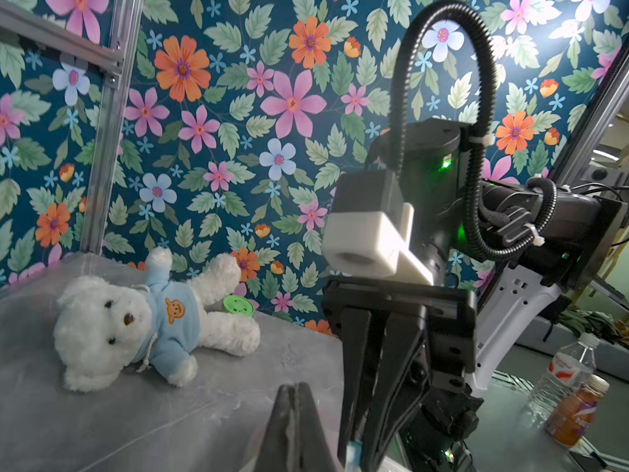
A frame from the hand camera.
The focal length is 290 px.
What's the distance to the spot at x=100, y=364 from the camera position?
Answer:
14.4 inches
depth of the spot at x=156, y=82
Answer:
23.6 inches
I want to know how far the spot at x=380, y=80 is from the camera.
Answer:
25.2 inches
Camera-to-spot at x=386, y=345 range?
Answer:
6.6 inches
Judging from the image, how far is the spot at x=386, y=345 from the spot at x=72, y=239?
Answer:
29.2 inches
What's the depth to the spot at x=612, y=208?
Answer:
14.5 inches
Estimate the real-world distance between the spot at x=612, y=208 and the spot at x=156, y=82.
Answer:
31.2 inches
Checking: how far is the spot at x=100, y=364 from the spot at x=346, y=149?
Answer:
23.3 inches
